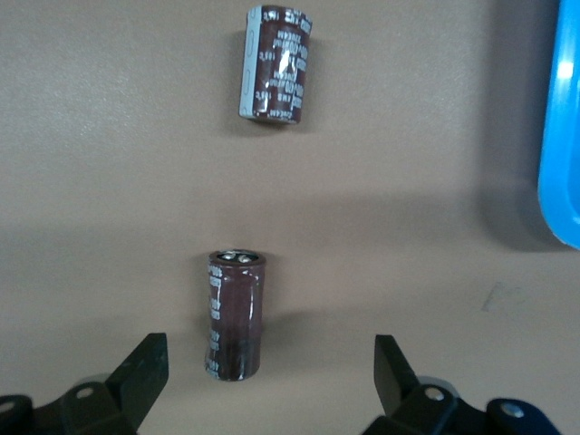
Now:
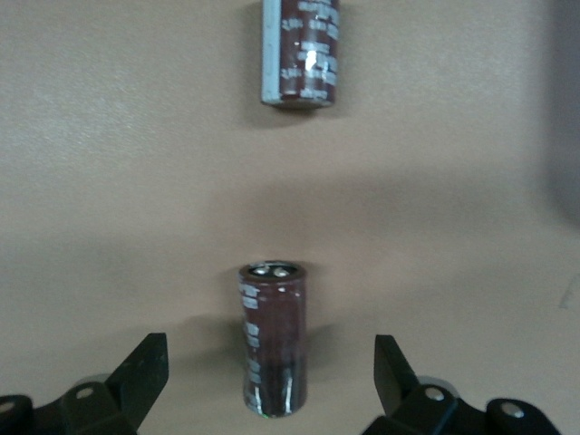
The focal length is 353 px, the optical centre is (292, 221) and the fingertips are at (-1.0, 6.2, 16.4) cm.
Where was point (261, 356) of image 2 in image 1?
[221, 327]
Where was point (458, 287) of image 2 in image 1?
[398, 287]
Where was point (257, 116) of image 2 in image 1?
[236, 125]
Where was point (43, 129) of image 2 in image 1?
[50, 119]
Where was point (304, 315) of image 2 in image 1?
[262, 297]
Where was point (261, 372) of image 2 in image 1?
[220, 340]
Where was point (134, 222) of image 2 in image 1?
[123, 206]
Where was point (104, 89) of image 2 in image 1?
[107, 91]
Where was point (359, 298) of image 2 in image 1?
[312, 289]
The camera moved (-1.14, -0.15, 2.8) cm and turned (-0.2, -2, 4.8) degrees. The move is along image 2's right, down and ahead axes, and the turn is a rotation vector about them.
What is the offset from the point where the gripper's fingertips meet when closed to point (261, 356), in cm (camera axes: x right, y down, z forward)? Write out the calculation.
In image 1: (221, 327)
Lens distortion: small
Without the rotation = (221, 327) rotated by (0.2, 2, -4.8) degrees = (243, 330)
Parallax in y = 330 - 356 = -26 px
Pixels from centre = 330 - 221 = 109 px
Depth = (focal length * move down - pixels from centre * move ahead) / parallax = (353 * (-0.15) - 109 * 2.8) / (-26) = (-52.95 - 305.2) / (-26) = -358.15 / (-26) = 13.8 cm
Right of the camera = (x - centre x) * depth / focal length = (261 - 292) * 13.8 / 353 = -1.2 cm
Down from the camera = (y - centre y) * depth / focal length = (356 - 221) * 13.8 / 353 = 5.3 cm
Offset = (right, down, depth) - fingertips = (-1.2, 5.3, 13.8) - (-1.0, 6.2, 16.4) = (-0.2, -0.9, -2.6) cm
Between the fingers? maybe
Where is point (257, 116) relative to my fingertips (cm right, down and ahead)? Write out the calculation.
In image 1: (236, 125)
Lens distortion: small
Without the rotation = (236, 125) rotated by (0.2, 2, -4.8) degrees = (241, 129)
Parallax in x = 241 - 257 = -16 px
Pixels from centre = 241 - 292 = -51 px
Depth = (focal length * move right - pixels from centre * move ahead) / parallax = (353 * (-1.14) - (-51) * 2.8) / (-16) = (-402.42 - (-142.8)) / (-16) = -259.62 / (-16) = 16.2 cm
Right of the camera = (x - centre x) * depth / focal length = (257 - 292) * 16.2 / 353 = -1.6 cm
Down from the camera = (y - centre y) * depth / focal length = (116 - 221) * 16.2 / 353 = -4.8 cm
Offset = (right, down, depth) - fingertips = (-1.6, -4.8, 16.2) - (-1.0, 6.2, 16.4) = (-0.6, -11.0, -0.2) cm
Between the fingers? no
